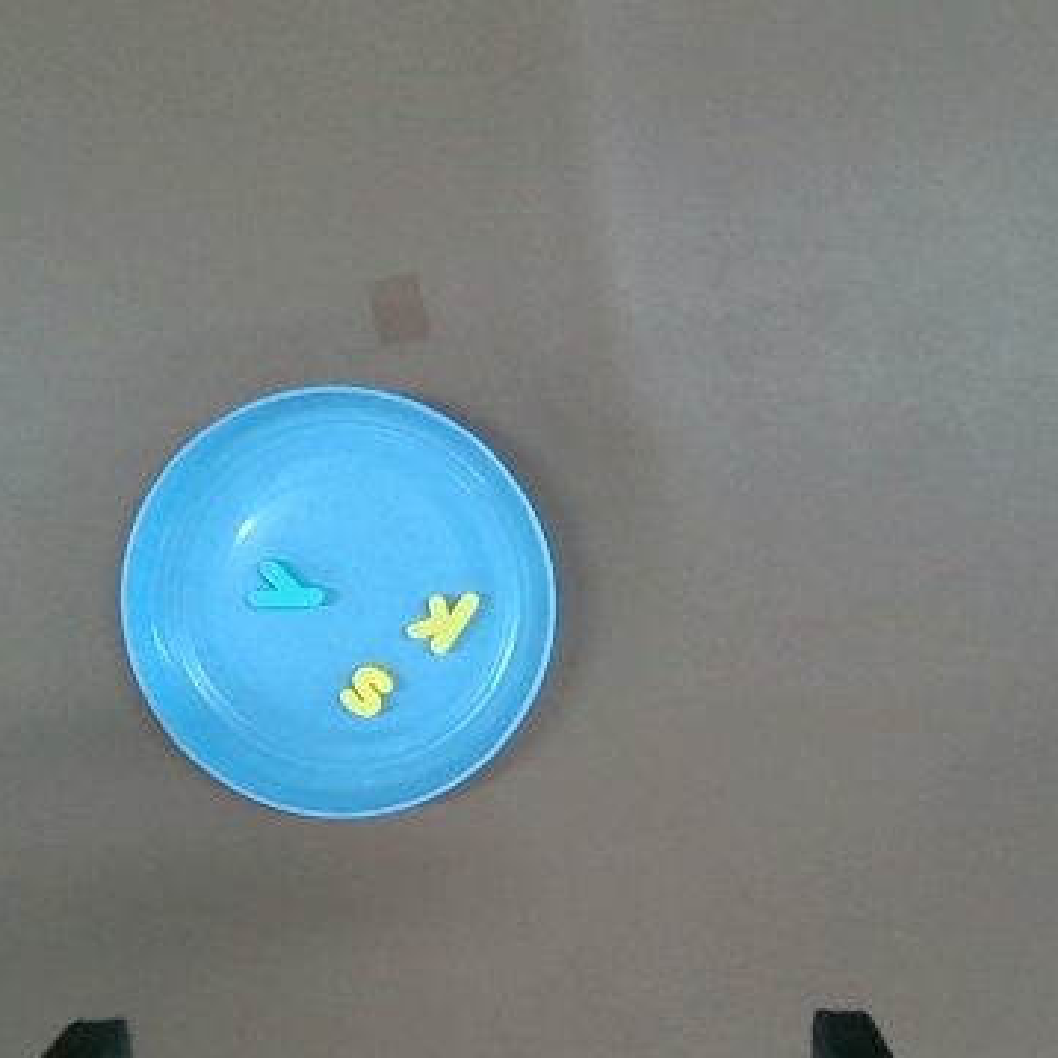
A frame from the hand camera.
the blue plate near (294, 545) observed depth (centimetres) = 53.7
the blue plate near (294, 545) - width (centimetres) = 19.7
